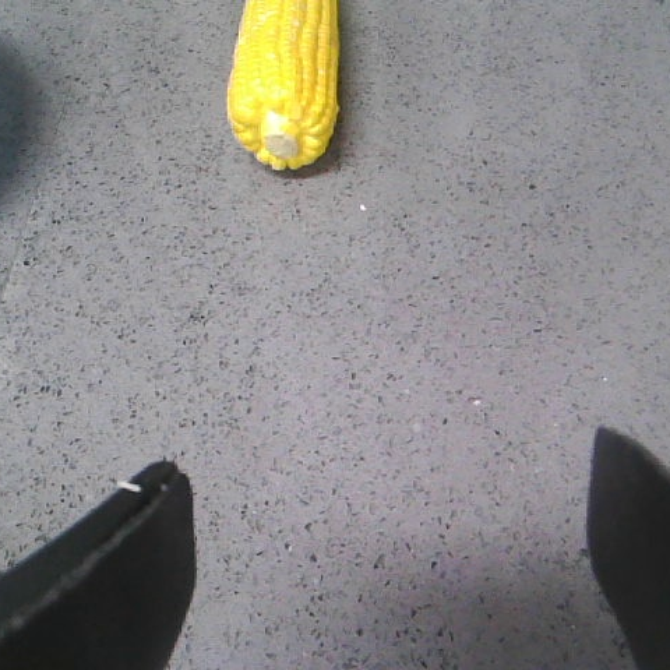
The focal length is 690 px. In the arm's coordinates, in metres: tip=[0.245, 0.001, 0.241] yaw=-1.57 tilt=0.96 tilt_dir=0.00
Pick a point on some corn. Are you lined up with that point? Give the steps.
Corn: at (282, 84)
Where the gripper would land if lowered straight down: (405, 647)
Gap right in the picture ≈ -0.047 m
Gap up in the picture ≈ 0.219 m
Picture right, in the arm's axes = (cos(yaw), sin(yaw)) = (cos(-1.57), sin(-1.57)) = (0.001, -1.000)
Picture up, in the arm's axes = (-sin(yaw), cos(yaw)) = (1.000, 0.001)
Move = gap right × picture right + gap up × picture up = -0.047 × (0.001, -1.000) + 0.219 × (1.000, 0.001) = (0.219, 0.047) m
Goal = tip + move = (0.245, 0.001) + (0.219, 0.047) = (0.464, 0.048) m
Distance to move = √(0.219² + 0.047²) = 0.224 m
Lined up (within 0.02 m)? 0.224 ≥ 0.02, so no
